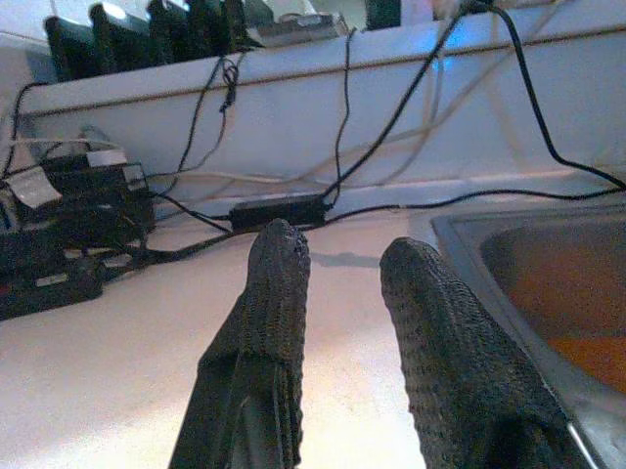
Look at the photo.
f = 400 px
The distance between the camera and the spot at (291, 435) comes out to 2.6 inches.
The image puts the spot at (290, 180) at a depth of 22.8 inches.
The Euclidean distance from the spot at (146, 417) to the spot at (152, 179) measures 18.9 inches.
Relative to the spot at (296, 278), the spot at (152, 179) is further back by 21.0 inches.
